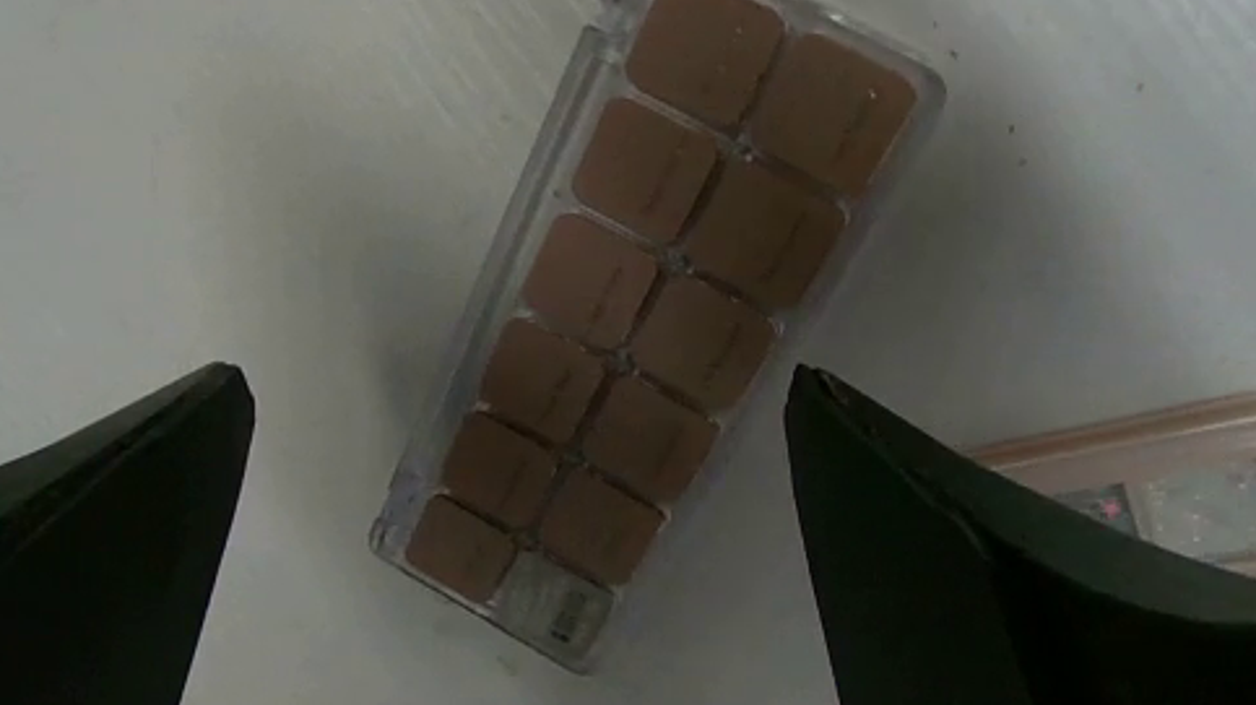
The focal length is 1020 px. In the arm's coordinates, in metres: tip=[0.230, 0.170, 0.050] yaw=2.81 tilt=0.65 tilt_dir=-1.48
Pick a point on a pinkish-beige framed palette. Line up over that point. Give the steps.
Pinkish-beige framed palette: at (1184, 482)
Where the gripper would land: (567, 332)
Error right in the picture ~ 0.098 m
Error up in the picture ~ -0.016 m
Picture right, in the arm's axes = (cos(yaw), sin(yaw)) = (cos(2.81), sin(2.81)) = (-0.946, 0.326)
Picture up, in the arm's axes = (-sin(yaw), cos(yaw)) = (-0.326, -0.946)
Move = error right * picture right + error up * picture up = 0.098 * (-0.946, 0.326) + (-0.016) * (-0.326, -0.946) = (-0.087, 0.047) m
Goal = tip + move = (0.230, 0.170) + (-0.087, 0.047) = (0.143, 0.217) m
Length of the move = sqrt((-0.087)**2 + 0.047**2) = 0.099 m
Lined up to begin with (within 0.02 m)? 0.099 >= 0.02, so no
